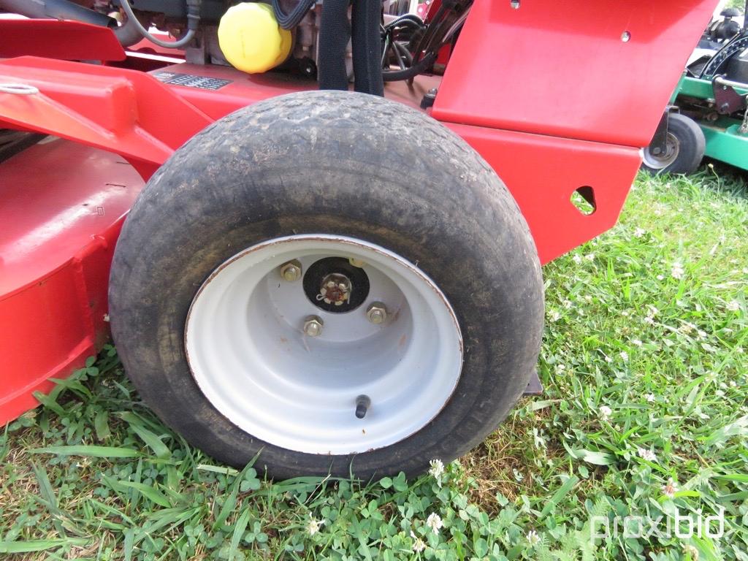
1. Camera distance of the black turf tire at (331, 196)?
29.2 inches
2. Looking at the black turf tire at (331, 196), how wide is it?
18.7 inches
3. Could you tell me the width of the white wheel rim?
14.5 inches
